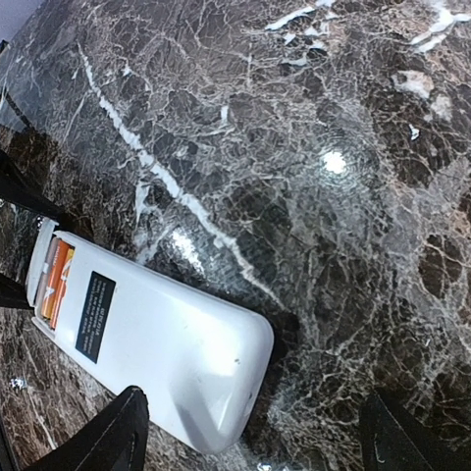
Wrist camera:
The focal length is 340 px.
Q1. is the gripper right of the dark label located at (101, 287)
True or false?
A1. true

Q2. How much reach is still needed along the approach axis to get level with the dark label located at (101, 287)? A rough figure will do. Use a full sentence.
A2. To be level with the dark label located at (101, 287), the gripper must still advance 5 cm.

